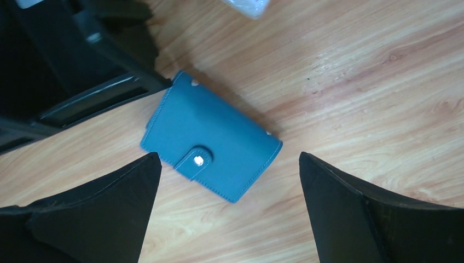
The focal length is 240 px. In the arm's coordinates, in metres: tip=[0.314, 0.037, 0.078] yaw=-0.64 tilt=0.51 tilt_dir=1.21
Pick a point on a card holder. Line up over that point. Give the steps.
Card holder: at (219, 149)
Going straight down, the gripper lands at: (231, 131)
Gap right in the image ≈ -0.010 m
Gap up in the image ≈ -0.017 m
Image right, in the arm's axes = (cos(yaw), sin(yaw)) = (cos(-0.64), sin(-0.64)) = (0.802, -0.597)
Image up, in the arm's axes = (-sin(yaw), cos(yaw)) = (0.597, 0.802)
Move = gap right × image right + gap up × image up = -0.010 × (0.802, -0.597) + (-0.017) × (0.597, 0.802) = (-0.018, -0.008) m
New position = tip + move = (0.314, 0.037) + (-0.018, -0.008) = (0.296, 0.029) m
Distance to move = √((-0.018)² + (-0.008)²) = 0.01970 m
Lined up already (within 0.02 m)? 0.01970 < 0.02, so yes
